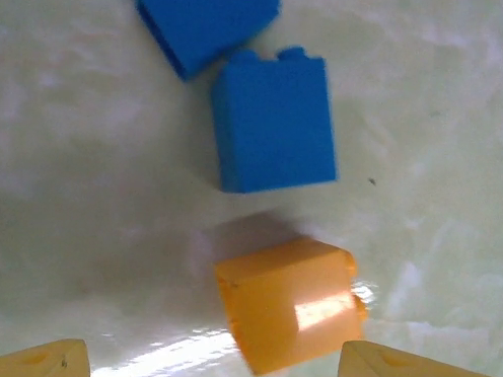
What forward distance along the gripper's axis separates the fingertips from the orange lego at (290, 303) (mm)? Roughly 26 mm.
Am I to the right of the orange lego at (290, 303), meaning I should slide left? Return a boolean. false
